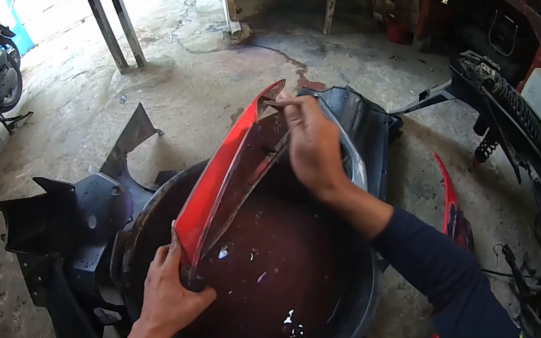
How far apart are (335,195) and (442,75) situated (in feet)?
4.55

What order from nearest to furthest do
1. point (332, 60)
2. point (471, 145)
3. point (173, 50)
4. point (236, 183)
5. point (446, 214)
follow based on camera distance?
point (236, 183), point (446, 214), point (471, 145), point (332, 60), point (173, 50)

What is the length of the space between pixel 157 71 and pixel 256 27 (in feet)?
2.27

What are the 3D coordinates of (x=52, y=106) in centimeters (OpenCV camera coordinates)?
(-133.7, -39.6, 114.5)

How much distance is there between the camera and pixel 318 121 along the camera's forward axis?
11.99 inches

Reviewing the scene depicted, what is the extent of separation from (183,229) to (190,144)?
612 mm

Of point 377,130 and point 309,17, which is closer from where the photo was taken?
point 377,130

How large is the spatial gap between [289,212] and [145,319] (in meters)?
0.39

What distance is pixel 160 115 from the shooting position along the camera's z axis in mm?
993

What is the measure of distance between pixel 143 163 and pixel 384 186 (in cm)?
81.8

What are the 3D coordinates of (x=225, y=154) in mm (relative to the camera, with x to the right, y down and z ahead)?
(-66, -21, 380)

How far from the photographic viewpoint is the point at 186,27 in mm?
1610

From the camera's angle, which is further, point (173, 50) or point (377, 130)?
point (173, 50)

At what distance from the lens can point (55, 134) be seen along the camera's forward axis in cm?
100.7

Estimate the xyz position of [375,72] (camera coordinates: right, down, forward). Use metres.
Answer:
(0.553, -0.482, 1.183)

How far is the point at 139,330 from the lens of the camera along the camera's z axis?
0.25 m

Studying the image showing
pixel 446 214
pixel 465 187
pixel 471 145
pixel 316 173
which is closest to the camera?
pixel 316 173

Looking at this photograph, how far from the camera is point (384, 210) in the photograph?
29.2cm

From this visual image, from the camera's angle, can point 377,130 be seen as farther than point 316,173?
Yes

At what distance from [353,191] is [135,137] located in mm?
741

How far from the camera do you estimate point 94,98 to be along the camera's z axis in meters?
1.14

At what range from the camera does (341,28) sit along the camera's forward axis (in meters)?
1.50

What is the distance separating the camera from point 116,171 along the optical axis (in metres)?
0.65
